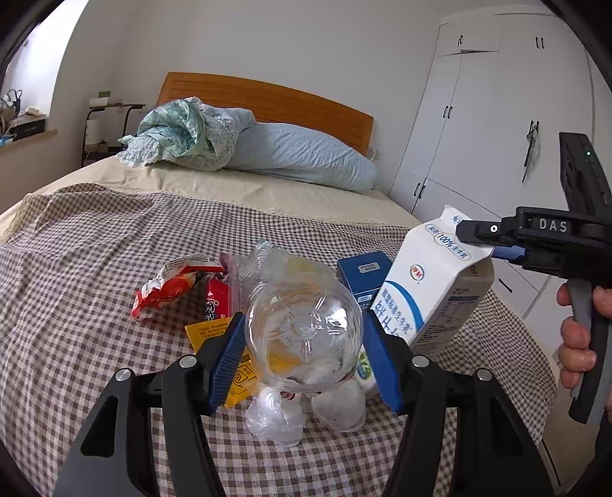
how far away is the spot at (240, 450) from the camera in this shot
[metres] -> About 0.143 metres.
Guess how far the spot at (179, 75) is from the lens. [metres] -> Roughly 1.210 metres from the viewpoint.
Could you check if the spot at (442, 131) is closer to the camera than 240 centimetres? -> Yes.
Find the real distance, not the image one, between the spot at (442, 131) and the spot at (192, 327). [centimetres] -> ~211.8 centimetres
